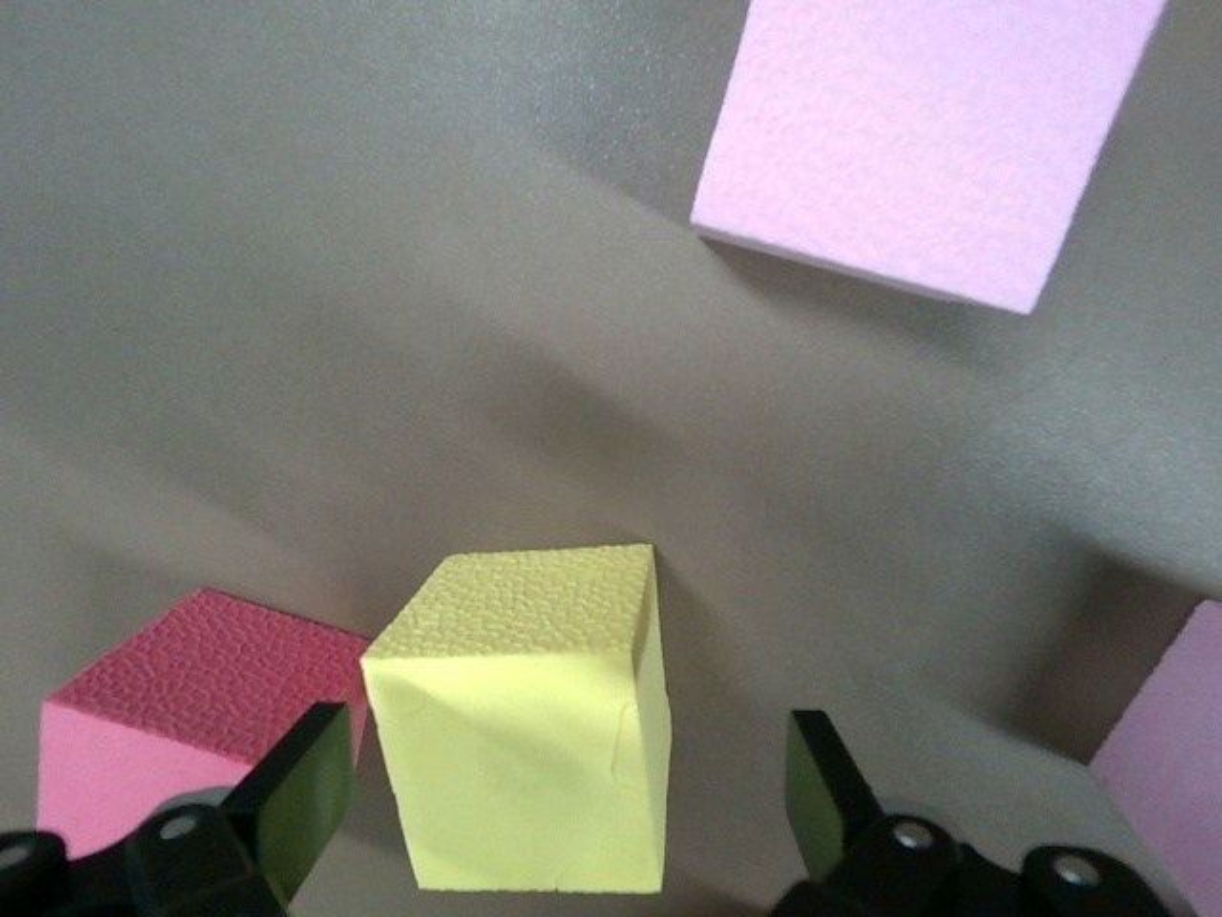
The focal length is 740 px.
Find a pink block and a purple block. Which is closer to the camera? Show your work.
Pink block: at (905, 144), depth ~ 11.8 cm
Purple block: at (1159, 759), depth ~ 19.4 cm
Depths: 11.8 < 19.4
Answer: pink block
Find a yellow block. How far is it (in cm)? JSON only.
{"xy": [516, 682], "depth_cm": 15.7}
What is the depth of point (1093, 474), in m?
0.191
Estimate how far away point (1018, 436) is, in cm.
19.0
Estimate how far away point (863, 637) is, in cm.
21.0
